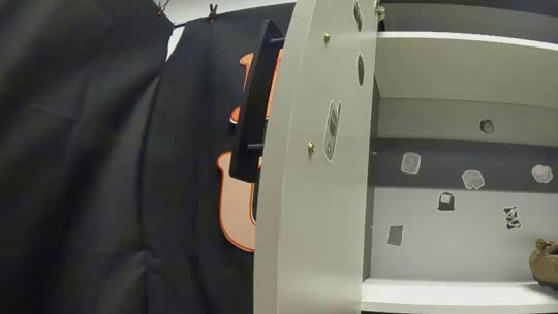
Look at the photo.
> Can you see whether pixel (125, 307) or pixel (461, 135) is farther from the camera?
pixel (125, 307)
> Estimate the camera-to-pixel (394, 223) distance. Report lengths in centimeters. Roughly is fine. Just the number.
67
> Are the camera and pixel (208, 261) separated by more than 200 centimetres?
No.
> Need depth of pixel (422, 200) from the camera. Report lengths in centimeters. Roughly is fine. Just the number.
66
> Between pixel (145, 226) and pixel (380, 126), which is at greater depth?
pixel (145, 226)
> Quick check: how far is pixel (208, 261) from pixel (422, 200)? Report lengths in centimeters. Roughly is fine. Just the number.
71
